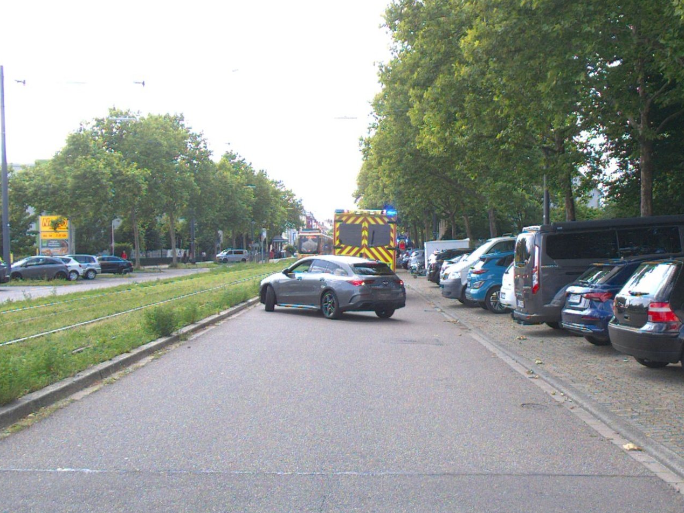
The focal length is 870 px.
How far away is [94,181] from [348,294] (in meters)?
40.0

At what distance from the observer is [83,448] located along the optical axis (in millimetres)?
7004

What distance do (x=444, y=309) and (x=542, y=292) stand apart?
876 centimetres

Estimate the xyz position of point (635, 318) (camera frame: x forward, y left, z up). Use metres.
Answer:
(10.42, -3.58, -0.73)

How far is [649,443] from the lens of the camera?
711 cm

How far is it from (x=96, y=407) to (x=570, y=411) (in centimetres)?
473

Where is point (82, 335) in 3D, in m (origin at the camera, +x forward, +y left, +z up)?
(15.80, 4.58, -1.34)

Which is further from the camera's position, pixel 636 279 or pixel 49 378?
pixel 636 279

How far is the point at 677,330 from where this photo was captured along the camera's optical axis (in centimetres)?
995

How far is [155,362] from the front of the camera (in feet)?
39.8

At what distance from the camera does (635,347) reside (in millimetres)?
10449

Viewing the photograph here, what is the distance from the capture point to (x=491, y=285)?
73.4 ft

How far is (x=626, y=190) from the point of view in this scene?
3555 centimetres

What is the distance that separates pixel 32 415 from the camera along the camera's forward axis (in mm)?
8183

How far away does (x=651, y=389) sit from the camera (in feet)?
31.3

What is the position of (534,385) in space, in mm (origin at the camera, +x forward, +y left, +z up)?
(10442, -2335, -1491)

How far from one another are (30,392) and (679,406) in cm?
644

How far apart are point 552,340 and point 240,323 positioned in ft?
22.1

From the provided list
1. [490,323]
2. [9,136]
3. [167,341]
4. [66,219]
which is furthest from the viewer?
[66,219]

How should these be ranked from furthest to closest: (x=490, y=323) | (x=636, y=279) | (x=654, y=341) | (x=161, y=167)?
(x=161, y=167) → (x=490, y=323) → (x=636, y=279) → (x=654, y=341)

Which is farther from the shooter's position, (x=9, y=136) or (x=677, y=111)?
(x=9, y=136)

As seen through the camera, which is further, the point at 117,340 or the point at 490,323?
the point at 490,323

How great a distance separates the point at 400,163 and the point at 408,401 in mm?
49227
